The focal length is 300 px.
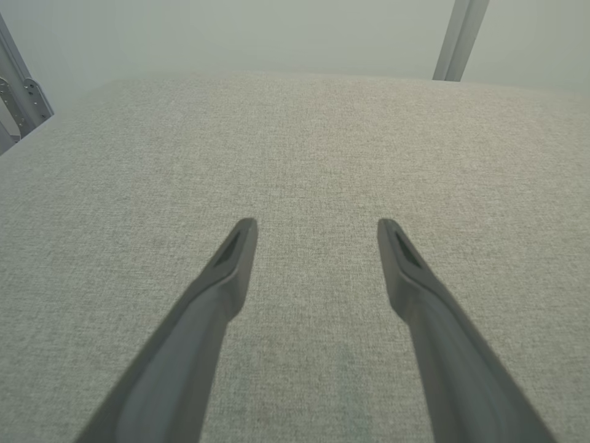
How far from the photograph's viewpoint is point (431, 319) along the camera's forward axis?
0.069 metres

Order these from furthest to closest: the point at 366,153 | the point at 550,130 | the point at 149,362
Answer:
the point at 550,130 > the point at 366,153 > the point at 149,362

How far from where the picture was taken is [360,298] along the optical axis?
0.538 feet

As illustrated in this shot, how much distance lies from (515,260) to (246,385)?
17.1 cm

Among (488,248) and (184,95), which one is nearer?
(488,248)

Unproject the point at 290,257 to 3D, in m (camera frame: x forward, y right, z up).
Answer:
(0.180, -0.002, -0.021)

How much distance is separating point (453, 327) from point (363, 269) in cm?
11.0

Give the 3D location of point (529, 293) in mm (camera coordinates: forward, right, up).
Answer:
(165, 136, -42)

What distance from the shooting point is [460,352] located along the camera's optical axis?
0.198 feet

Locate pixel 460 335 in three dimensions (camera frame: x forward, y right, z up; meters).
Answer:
(0.063, 0.036, -0.025)

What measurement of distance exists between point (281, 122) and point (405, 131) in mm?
118

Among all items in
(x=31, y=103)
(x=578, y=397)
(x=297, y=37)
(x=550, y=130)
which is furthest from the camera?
(x=31, y=103)

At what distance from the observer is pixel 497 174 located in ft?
0.753

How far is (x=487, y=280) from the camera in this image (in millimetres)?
169

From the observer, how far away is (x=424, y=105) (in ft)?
1.043

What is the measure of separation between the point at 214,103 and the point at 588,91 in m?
0.904

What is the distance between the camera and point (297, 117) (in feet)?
0.959

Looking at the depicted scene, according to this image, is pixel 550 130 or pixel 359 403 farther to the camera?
pixel 550 130

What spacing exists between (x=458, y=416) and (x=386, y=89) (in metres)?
0.373

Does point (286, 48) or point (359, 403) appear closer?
point (359, 403)

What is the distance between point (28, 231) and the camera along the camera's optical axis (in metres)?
0.199

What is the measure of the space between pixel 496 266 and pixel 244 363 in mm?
155

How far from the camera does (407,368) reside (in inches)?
5.63
